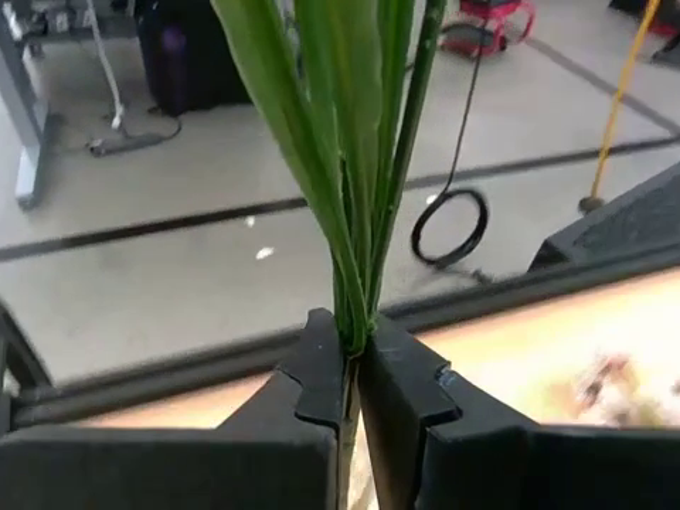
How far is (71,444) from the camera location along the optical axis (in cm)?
3.3

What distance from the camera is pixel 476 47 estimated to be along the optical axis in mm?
2863

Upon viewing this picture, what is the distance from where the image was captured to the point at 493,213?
6.094 ft

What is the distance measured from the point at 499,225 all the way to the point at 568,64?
5.588ft

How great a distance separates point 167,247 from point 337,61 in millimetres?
1638

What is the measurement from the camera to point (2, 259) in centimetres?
148.9

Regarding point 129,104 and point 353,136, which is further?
point 129,104

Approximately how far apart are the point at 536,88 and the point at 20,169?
2602 mm

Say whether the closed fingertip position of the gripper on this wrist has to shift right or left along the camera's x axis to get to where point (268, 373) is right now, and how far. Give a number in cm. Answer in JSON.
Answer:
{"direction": "left", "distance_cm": 4.8}

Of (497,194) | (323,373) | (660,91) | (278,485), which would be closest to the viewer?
(278,485)

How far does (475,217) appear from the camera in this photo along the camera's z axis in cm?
177.4

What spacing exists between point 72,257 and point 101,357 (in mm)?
456

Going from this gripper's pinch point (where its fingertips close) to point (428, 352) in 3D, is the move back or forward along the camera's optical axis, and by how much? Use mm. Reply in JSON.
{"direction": "back", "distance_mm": 27}

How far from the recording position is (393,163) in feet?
0.293

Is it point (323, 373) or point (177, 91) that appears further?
point (177, 91)

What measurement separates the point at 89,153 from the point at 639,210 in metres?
1.994

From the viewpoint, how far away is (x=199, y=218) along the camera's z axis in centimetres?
171.1

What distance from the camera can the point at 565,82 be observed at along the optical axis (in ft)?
8.906

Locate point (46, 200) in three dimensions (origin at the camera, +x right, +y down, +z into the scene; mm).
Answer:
(-1161, -216, 1718)

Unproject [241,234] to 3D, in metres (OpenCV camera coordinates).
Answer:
(-0.365, -0.075, 1.670)

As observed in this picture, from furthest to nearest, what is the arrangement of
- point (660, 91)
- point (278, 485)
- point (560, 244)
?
point (660, 91) > point (560, 244) > point (278, 485)

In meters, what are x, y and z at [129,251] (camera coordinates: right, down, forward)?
(-0.743, -0.013, 1.562)

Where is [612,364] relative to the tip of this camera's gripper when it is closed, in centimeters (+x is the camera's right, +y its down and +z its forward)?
(18.6, 5.6, 21.9)

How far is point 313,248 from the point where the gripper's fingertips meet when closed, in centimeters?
153.9

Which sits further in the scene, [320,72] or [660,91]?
[660,91]

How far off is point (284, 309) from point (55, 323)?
2.296 feet

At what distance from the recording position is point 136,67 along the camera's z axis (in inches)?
93.90
